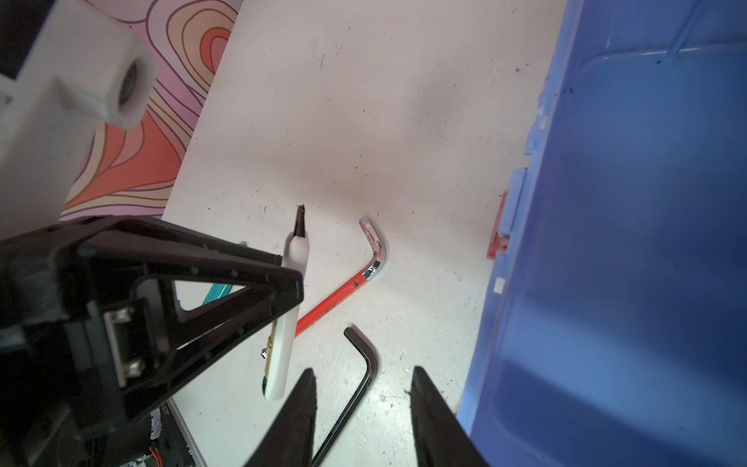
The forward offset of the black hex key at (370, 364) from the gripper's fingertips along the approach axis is 9 cm.
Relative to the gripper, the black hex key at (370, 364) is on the right.
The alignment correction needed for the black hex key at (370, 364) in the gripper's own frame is 1 cm right and 11 cm down.
